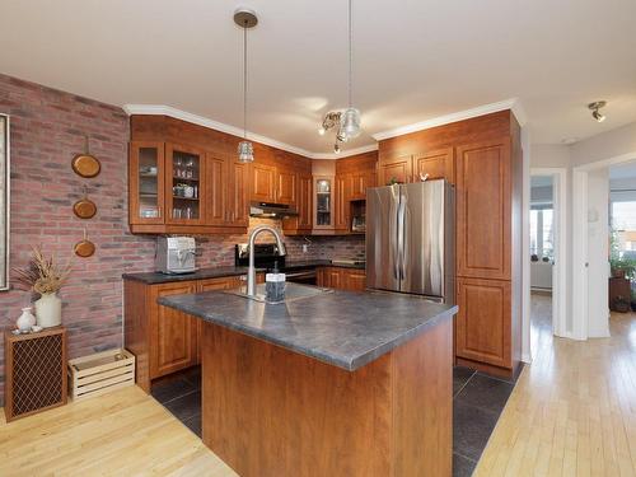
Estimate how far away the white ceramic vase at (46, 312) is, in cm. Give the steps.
Opposite edges: (47, 293), (47, 328)
True span ≈ 27.2 cm
Span in pixels = 328 - 293 = 35 px
Focal length ≈ 330 px
Depth = focal length * true span / span in pixels = 330 * 27.2 / 35 = 256.5 cm
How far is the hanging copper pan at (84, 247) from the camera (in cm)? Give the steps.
Opposite edges: (73, 248), (96, 248)
True span ≈ 19.6 cm
Span in pixels = 96 - 73 = 23 px
Depth = focal length * true span / span in pixels = 330 * 19.6 / 23 = 281.2 cm
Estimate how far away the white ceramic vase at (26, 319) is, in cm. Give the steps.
Opposite edges: (26, 306), (26, 331)
True span ≈ 18.5 cm
Span in pixels = 331 - 306 = 25 px
Depth = focal length * true span / span in pixels = 330 * 18.5 / 25 = 244.2 cm
